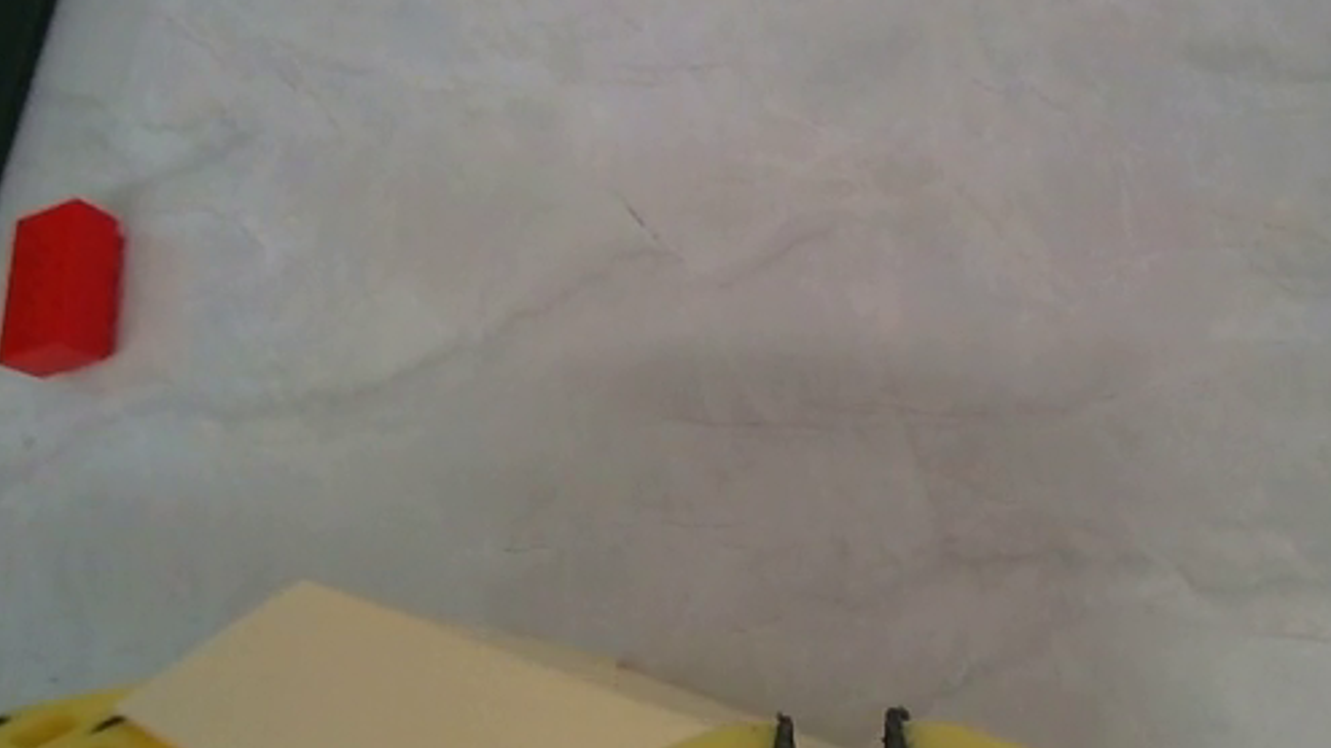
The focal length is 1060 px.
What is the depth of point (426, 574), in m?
0.334
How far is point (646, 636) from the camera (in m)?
0.304
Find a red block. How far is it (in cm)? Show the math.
Position in the image: (65, 270)
Edge pixels: (52, 372), (79, 199)
Apparent size = sqrt((79 - 52)**2 + (372 - 199)**2) = 175 px
True size ~ 6.8 cm
Depth = focal length * true size / apparent size = 1060 * 6.8 / 175 = 41.2 cm
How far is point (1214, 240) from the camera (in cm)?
29.2
